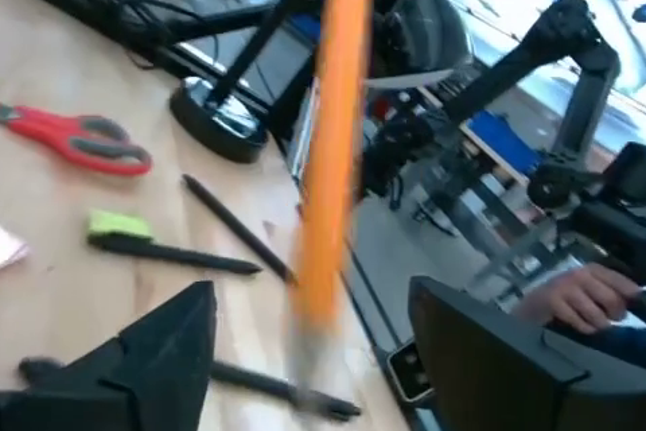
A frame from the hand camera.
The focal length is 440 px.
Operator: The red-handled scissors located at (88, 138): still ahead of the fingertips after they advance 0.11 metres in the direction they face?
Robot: Yes.
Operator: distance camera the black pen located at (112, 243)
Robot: Approximately 0.272 metres.
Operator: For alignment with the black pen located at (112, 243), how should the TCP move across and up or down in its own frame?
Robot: In gripper coordinates, pointing the fingers straight at the black pen located at (112, 243) calls for a shift of 0.109 metres to the left and 0.053 metres down.
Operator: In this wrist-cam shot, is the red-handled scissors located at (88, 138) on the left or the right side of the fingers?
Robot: The red-handled scissors located at (88, 138)? left.
